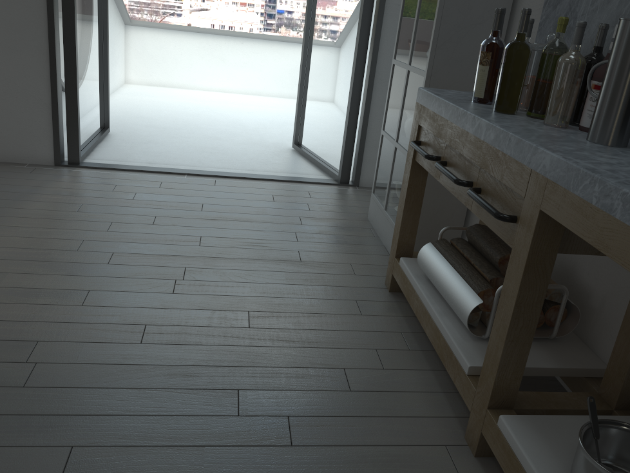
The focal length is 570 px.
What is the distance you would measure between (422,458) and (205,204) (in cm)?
227

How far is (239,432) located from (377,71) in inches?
115

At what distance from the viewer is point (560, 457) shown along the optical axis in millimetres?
1507

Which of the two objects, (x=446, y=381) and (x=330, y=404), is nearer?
(x=330, y=404)

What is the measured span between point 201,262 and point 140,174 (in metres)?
1.46

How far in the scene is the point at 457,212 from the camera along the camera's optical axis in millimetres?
3046

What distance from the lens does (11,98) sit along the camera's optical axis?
3767mm

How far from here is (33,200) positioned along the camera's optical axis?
332 centimetres

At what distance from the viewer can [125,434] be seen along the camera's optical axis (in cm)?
171

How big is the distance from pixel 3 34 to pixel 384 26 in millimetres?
2504

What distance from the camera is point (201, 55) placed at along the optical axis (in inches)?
296

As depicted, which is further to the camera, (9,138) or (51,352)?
(9,138)

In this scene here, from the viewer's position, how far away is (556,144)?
5.10 feet

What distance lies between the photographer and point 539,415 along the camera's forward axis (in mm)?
1657

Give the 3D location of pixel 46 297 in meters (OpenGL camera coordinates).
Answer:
(-1.11, -0.25, -2.36)

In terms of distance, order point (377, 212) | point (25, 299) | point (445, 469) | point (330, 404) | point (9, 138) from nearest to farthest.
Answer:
1. point (445, 469)
2. point (330, 404)
3. point (25, 299)
4. point (377, 212)
5. point (9, 138)

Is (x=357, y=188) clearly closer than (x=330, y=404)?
No

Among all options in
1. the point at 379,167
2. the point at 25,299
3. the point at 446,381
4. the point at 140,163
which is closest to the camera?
the point at 446,381

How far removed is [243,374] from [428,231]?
1.44 m

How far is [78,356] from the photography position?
2.02m

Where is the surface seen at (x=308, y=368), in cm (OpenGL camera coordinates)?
(-2, -48, -211)

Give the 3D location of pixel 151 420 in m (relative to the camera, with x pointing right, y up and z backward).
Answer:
(-0.50, -0.56, -1.77)

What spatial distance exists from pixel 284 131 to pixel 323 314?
12.0ft
